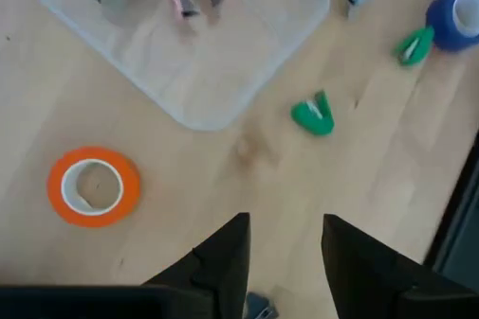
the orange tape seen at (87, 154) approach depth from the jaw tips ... 12.4 centimetres.
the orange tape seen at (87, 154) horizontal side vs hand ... Left.
